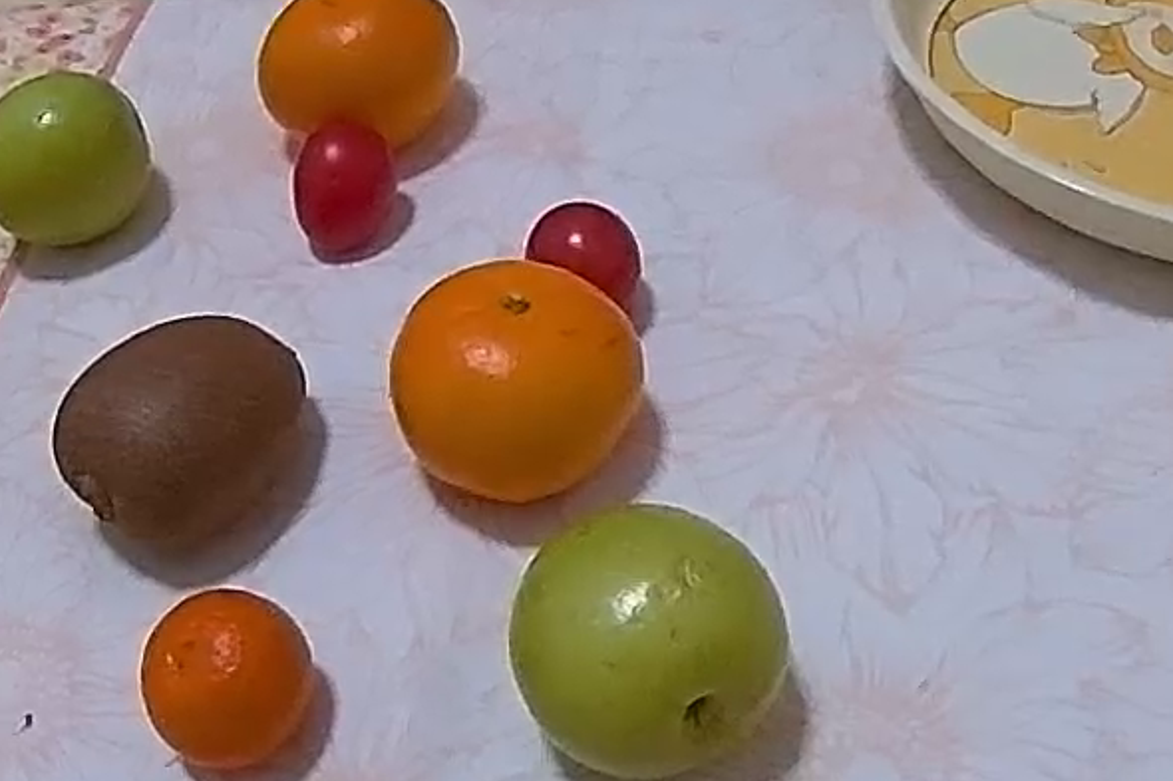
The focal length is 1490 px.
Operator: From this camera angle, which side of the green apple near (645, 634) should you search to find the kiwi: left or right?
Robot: Left.
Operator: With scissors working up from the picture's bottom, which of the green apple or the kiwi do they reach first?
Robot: The green apple.
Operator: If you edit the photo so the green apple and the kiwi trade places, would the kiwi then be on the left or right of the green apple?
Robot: Right.
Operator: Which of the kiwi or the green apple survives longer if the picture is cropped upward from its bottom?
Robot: The kiwi.
